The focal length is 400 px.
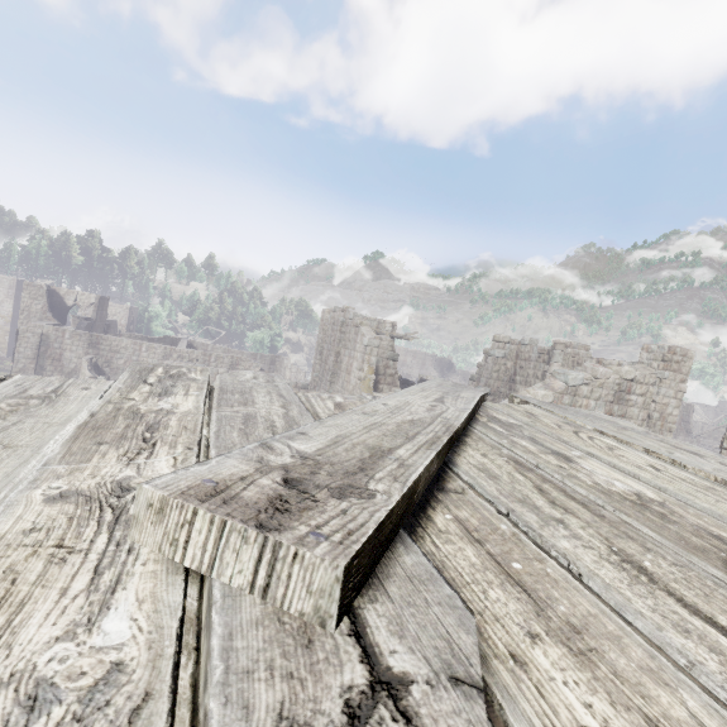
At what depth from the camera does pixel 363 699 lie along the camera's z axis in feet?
2.11

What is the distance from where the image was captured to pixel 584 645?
1.06 meters

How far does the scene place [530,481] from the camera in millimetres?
2102

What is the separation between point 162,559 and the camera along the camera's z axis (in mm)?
1079

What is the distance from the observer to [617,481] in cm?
229

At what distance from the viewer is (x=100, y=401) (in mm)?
2293

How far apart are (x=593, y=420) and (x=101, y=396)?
3802 mm

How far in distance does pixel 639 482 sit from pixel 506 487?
3.12ft

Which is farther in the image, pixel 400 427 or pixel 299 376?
pixel 299 376

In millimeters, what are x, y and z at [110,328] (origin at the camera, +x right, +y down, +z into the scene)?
(-31900, -4308, 50878)

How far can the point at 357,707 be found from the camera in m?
0.63

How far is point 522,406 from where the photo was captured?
3.87 m

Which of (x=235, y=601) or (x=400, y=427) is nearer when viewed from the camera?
(x=235, y=601)

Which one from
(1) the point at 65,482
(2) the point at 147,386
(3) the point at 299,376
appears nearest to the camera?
(1) the point at 65,482

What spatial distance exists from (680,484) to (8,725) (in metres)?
3.01

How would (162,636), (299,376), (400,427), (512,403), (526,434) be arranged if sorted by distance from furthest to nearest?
(299,376)
(512,403)
(526,434)
(400,427)
(162,636)

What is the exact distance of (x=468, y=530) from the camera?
154 centimetres

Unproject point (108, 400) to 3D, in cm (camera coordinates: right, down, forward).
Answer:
(-148, 22, 233)

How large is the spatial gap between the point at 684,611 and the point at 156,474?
1.85 m

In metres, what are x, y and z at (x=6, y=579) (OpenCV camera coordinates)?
(-0.86, 0.52, 0.95)

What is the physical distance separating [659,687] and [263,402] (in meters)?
2.16

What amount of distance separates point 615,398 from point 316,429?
17.0 m
